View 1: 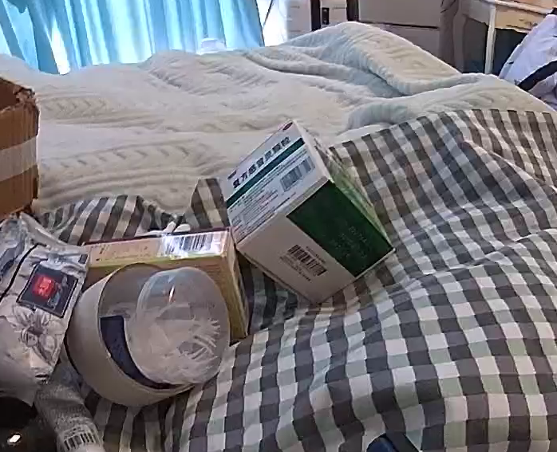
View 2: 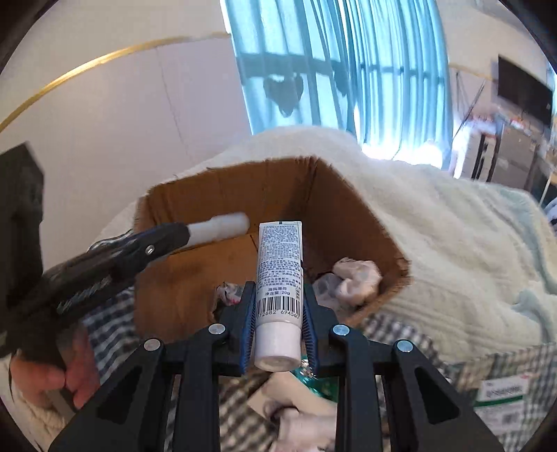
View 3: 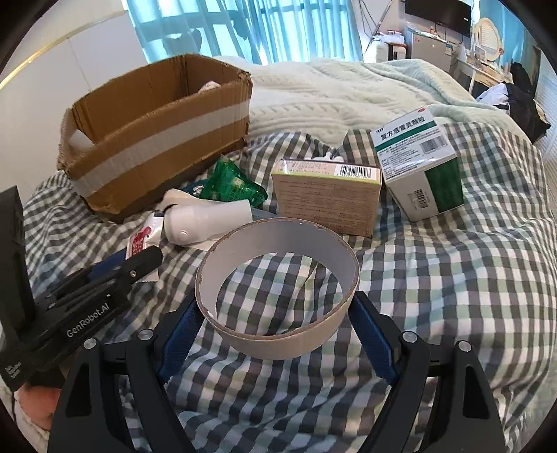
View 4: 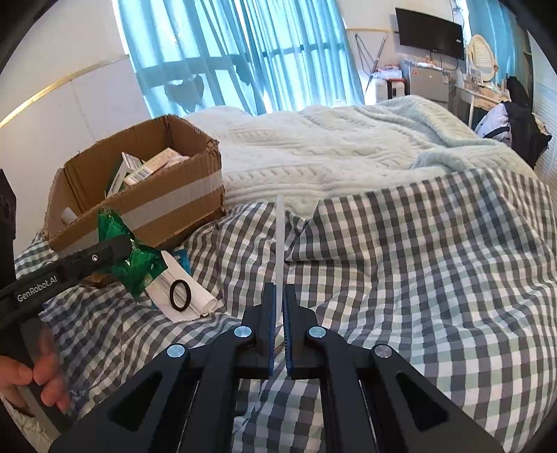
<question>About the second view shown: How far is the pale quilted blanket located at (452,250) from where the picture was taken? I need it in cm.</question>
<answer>The distance from the camera to the pale quilted blanket located at (452,250) is 32.5 cm.</answer>
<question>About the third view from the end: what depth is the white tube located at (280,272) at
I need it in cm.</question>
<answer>The white tube located at (280,272) lies at roughly 11.2 cm from the camera.</answer>
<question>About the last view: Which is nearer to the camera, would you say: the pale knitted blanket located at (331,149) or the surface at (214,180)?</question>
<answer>Out of the pale knitted blanket located at (331,149) and the surface at (214,180), closest to the camera is the surface at (214,180).</answer>
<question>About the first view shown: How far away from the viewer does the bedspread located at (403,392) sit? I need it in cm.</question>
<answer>The distance between the lens and the bedspread located at (403,392) is 19.4 cm.</answer>
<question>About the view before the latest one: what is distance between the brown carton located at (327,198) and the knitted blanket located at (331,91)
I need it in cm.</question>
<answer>Between the brown carton located at (327,198) and the knitted blanket located at (331,91), the distance is 37.7 cm.</answer>
